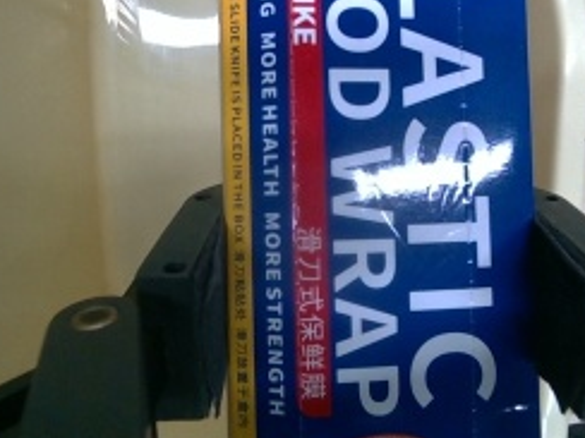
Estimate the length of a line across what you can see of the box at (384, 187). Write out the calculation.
Real span ~ 5.2 cm
Opposite edges: (226, 191), (530, 184)
Span in the image = sqrt((530 - 226)**2 + (191 - 184)**2) = 304 px
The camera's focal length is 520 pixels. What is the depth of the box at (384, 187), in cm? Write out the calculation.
Distance = focal length * real span / span in the image = 520 * 5.2 / 304 = 8.9 cm
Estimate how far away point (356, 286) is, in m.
0.085
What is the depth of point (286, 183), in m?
0.085
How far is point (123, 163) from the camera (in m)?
0.260
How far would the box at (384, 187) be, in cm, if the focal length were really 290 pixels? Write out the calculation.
Distance = focal length * real span / span in the image = 290 * 5.2 / 304 = 5.0 cm
